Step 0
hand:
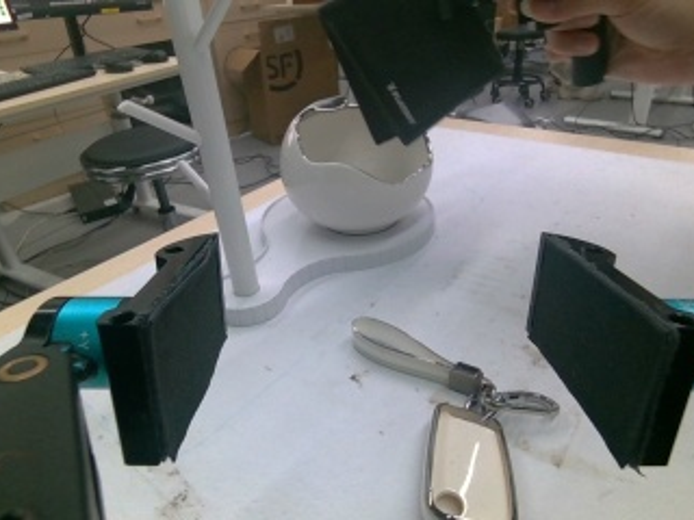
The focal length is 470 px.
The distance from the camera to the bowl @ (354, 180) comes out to 36.5 centimeters.
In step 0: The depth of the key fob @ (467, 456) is 22.8 centimeters.
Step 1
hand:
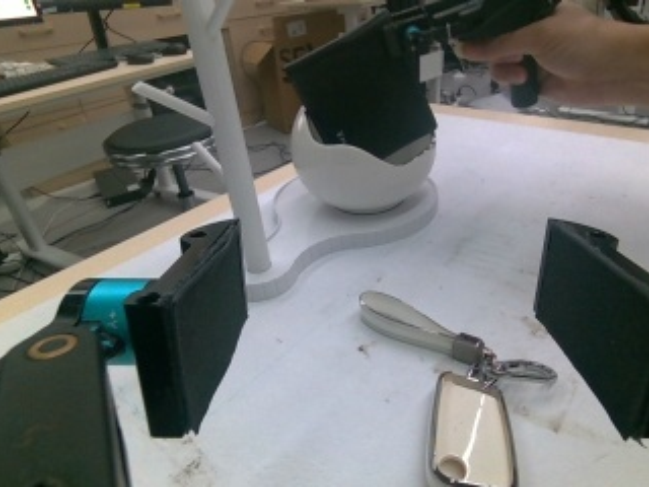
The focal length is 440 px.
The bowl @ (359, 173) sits 36.3 centimeters from the camera.
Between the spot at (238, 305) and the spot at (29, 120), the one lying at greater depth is the spot at (29, 120).
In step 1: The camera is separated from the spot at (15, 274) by 165.6 centimeters.
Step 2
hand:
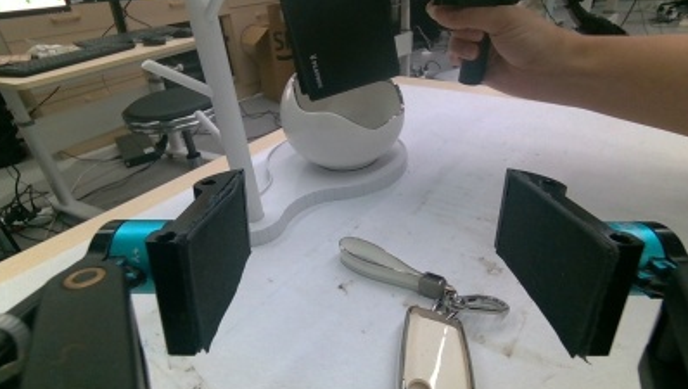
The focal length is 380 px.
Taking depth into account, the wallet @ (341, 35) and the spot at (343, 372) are 25.8 centimeters apart.
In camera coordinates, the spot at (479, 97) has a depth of 62.8 centimeters.
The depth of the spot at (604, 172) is 39.8 centimeters.
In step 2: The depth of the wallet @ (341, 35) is 31.6 centimeters.
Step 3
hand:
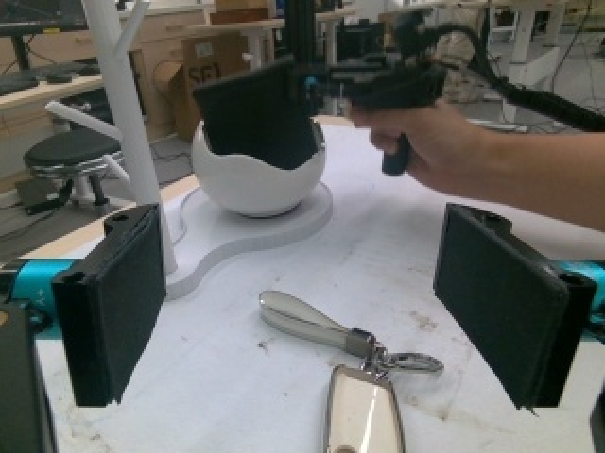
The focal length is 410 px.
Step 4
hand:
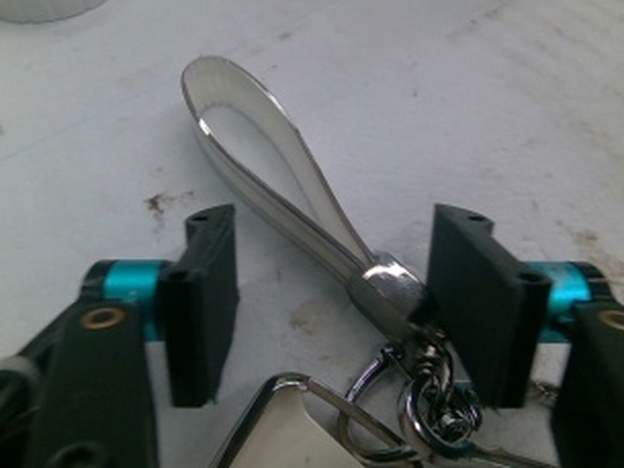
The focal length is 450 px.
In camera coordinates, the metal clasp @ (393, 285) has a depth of 9.2 centimeters.
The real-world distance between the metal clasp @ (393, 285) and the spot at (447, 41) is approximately 10.1 centimeters.
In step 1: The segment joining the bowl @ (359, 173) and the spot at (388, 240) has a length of 6.7 centimeters.
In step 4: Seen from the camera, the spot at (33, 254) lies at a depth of 11.1 centimeters.
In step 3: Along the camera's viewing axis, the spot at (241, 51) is 261.4 centimeters out.
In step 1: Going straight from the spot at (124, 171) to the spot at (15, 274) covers 78.8 centimeters.
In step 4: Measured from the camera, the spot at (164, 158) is 12.6 centimeters away.
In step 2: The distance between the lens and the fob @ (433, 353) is 21.8 centimeters.
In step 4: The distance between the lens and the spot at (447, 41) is 15.2 centimeters.
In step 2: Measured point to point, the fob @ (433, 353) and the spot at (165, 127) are 107.4 centimeters apart.
